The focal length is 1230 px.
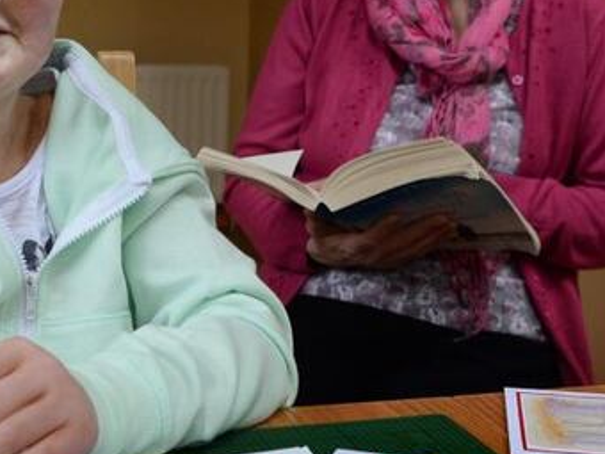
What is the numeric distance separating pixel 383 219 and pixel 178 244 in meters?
0.51

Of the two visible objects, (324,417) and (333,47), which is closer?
(324,417)

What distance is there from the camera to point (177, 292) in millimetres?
1028

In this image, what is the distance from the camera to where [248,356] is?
95 cm

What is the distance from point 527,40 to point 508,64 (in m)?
0.04

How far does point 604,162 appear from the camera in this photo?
165cm

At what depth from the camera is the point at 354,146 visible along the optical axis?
166 cm

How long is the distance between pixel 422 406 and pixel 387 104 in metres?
0.73

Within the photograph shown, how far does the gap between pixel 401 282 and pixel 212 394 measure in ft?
2.48

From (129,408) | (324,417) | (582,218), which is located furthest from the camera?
(582,218)

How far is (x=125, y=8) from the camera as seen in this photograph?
4489 millimetres

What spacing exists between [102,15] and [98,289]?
360 cm

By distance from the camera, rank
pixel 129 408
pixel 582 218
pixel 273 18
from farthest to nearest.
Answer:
pixel 273 18 → pixel 582 218 → pixel 129 408

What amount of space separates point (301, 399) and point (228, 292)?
709 mm

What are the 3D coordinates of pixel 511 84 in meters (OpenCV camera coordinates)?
(0.27, -0.19, 1.66)

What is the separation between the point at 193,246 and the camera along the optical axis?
3.44 ft

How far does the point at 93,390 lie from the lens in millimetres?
816

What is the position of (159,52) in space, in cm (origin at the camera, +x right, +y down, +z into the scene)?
(-53, -65, 457)

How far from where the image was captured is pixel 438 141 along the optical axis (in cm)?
134

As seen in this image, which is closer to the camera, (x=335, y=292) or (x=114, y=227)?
(x=114, y=227)

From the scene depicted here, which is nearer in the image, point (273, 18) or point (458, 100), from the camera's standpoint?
point (458, 100)

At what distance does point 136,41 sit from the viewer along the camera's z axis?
14.9 feet

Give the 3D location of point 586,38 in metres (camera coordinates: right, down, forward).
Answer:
(0.37, -0.25, 1.66)
